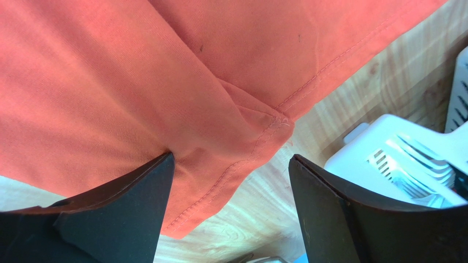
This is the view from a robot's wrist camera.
The gripper needs to line up with the orange cloth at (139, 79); what side-to-side move does that take (inches)?
left 1.8 inches
I want to know how far the orange cloth is from the camera. (in inches)
4.5 inches
